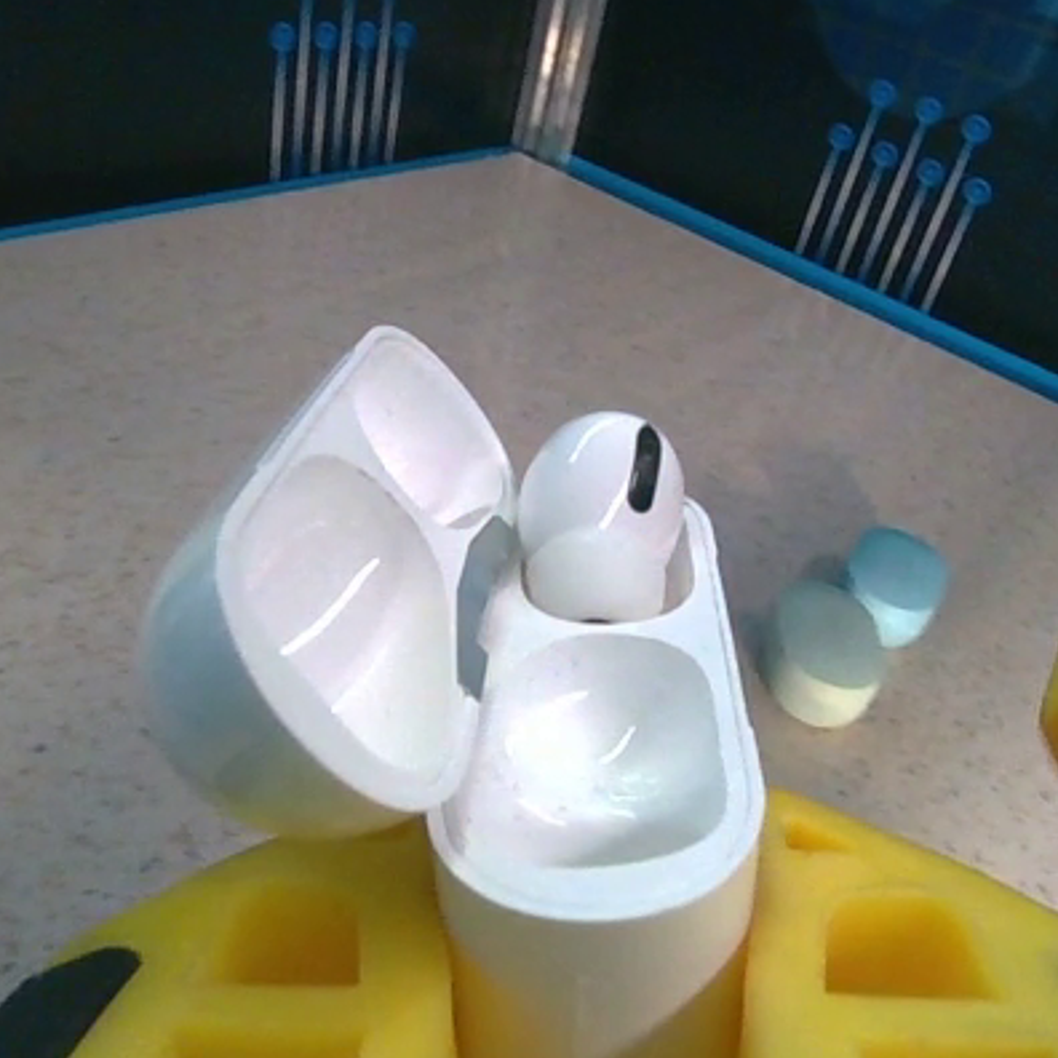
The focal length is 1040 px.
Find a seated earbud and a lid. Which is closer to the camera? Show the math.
Seated earbud: at (602, 519), depth ≈ 8.9 cm
Lid: at (308, 605), depth ≈ 6.3 cm
Depths: 6.3 < 8.9
Answer: lid
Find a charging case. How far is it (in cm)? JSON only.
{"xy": [594, 1045], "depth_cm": 6.2}
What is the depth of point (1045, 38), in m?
0.683
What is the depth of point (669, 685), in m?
0.075
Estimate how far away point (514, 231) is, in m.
0.709
